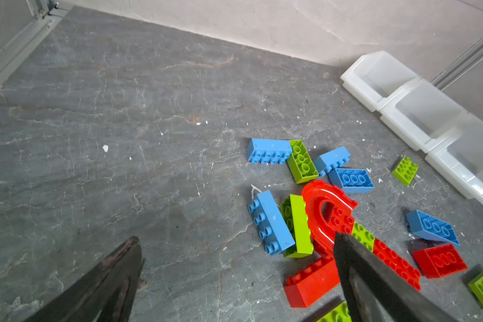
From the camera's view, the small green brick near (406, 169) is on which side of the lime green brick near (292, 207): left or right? Right.
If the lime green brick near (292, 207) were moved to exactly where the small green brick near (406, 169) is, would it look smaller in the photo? Yes.
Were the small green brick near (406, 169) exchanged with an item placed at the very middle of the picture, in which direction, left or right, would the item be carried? Right.
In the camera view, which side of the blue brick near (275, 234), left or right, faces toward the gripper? Left.
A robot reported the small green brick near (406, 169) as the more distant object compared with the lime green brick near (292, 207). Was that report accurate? Yes.
